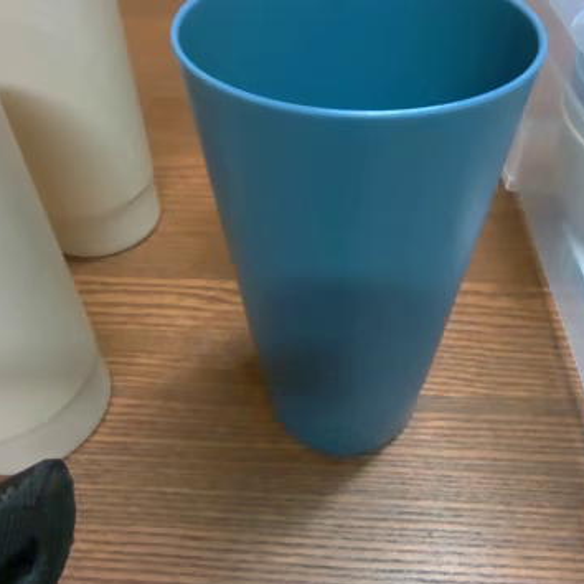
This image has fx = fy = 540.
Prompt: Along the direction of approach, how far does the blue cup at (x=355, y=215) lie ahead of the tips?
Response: Around 4.8cm

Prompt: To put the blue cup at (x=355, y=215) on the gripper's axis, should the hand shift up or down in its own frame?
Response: Up

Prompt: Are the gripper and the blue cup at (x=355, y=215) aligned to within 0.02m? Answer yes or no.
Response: No

